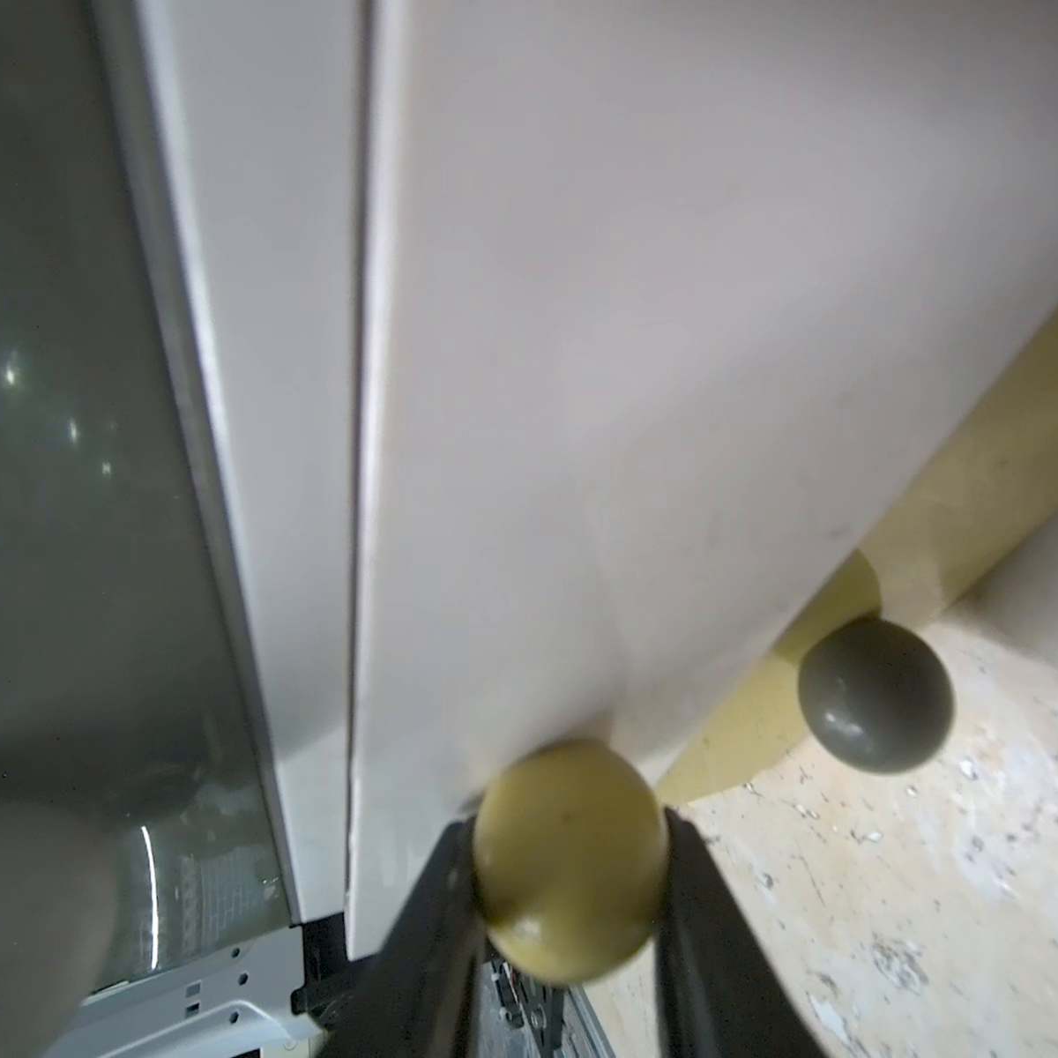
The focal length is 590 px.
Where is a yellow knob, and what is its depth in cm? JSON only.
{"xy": [569, 860], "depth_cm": 7.6}
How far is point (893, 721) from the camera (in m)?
0.112
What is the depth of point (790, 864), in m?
0.196
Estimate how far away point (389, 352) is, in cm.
4.2
